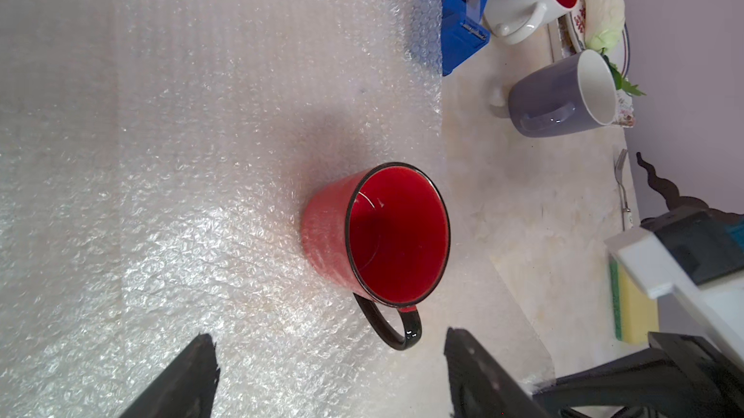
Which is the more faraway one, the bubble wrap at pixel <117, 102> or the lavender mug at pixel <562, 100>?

the lavender mug

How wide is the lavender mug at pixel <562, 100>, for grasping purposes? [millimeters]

roughly 80 mm

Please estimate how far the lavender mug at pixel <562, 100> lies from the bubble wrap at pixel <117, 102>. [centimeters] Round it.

roughly 44 cm

